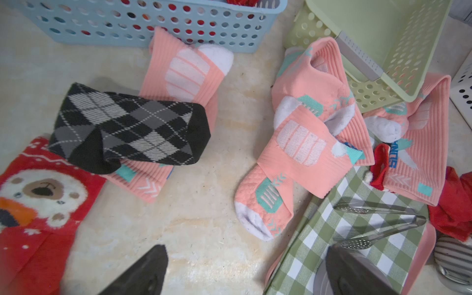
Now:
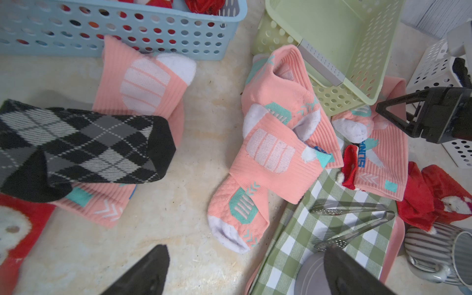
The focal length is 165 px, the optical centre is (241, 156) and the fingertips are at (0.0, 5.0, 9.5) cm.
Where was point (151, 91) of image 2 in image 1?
[191, 80]
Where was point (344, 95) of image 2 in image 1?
[380, 91]
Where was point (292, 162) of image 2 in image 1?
[322, 155]
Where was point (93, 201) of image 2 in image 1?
[137, 178]
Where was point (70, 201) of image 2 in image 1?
[119, 176]
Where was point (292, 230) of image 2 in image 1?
[316, 224]
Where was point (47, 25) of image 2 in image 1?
[108, 17]
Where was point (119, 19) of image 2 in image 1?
[169, 11]
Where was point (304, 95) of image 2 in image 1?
[340, 88]
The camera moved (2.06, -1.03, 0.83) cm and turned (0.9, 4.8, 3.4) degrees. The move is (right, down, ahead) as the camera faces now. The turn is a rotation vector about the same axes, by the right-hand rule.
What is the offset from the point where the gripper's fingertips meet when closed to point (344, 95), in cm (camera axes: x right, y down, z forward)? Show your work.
Match in image 1: (380, 91)
Lens distortion: small
Corrected for the turn = (380, 91) rotated by (-0.9, -4.8, -3.4) degrees = (354, 91)
Disparity in x = 354 - 344 = 10 px
Pixels from centre = 354 - 241 = 113 px
Depth = (focal length * move right - pixels from centre * move ahead) / disparity = (165 * 2.06 - 113 * 0.83) / 10 = (339.9 - 93.79) / 10 = 246.11 / 10 = 24.6 cm
Right of the camera ≈ 15.3 cm
Down from the camera ≈ -8.5 cm
Offset = (right, down, depth) - fingertips = (15.3, -8.5, 24.6) - (0.0, 5.0, 9.5) = (15.3, -13.5, 15.1) cm
Between the fingers? no
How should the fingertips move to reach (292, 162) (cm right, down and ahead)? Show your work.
Match in image 1: (322, 155)
Lens distortion: small
Corrected for the turn = (322, 155) rotated by (-0.9, -4.8, -3.4) degrees = (305, 153)
Disparity in x = 305 - 292 = 13 px
Pixels from centre = 305 - 241 = 64 px
Depth = (focal length * move right - pixels from centre * move ahead) / disparity = (165 * 2.06 - 64 * 0.83) / 13 = (339.9 - 53.12) / 13 = 286.78 / 13 = 22.1 cm
Right of the camera = (x - centre x) * depth / focal length = (292 - 241) * 22.1 / 165 = 6.8 cm
Down from the camera = (y - centre y) * depth / focal length = (162 - 156) * 22.1 / 165 = 0.8 cm
Offset = (right, down, depth) - fingertips = (6.8, 0.8, 22.1) - (0.0, 5.0, 9.5) = (6.8, -4.2, 12.6) cm
Between the fingers? no
